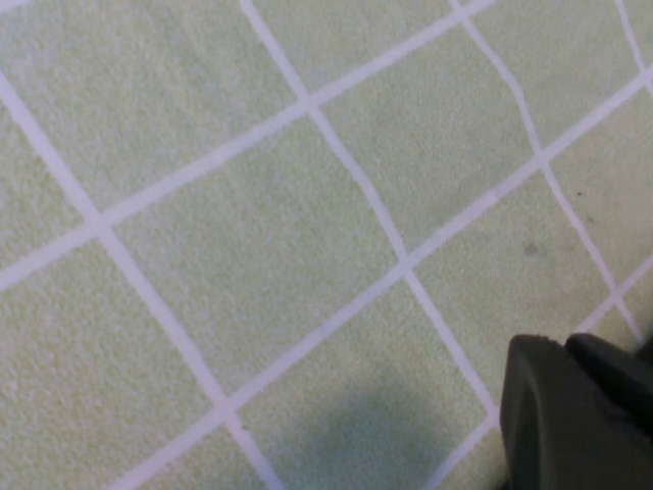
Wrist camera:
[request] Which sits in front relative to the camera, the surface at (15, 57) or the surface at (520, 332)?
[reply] surface at (15, 57)
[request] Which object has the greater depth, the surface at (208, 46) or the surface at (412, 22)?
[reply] surface at (412, 22)
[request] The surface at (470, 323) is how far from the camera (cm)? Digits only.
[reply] 13.7
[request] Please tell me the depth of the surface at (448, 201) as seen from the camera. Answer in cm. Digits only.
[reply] 13.7
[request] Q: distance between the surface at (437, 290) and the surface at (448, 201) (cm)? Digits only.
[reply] 2.0
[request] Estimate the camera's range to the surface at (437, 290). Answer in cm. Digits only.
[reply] 13.4
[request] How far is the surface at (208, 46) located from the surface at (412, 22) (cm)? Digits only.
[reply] 4.8
